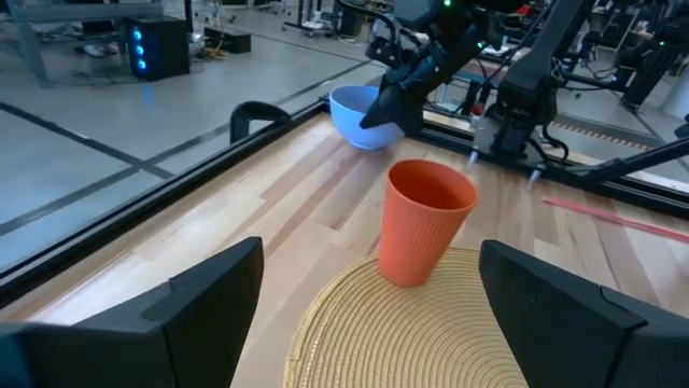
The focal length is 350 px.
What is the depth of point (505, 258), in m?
0.093
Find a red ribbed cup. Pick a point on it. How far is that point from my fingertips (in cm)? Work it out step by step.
Where the fingertips would meet: at (379, 258), depth ≈ 11.0 cm
Red ribbed cup: at (427, 220), depth ≈ 29.5 cm
Ahead = object depth - fingertip depth = 29.5 - 11.0 = 18.5 cm
Right of the fingertips ≈ 5.9 cm
Down from the fingertips ≈ 0.0 cm
Distance = √(ahead² + right² + down²) = √(18.5² + 5.9² + 0.0²) = 19.4 cm
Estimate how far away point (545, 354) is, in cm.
7.8
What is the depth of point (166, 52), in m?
3.377
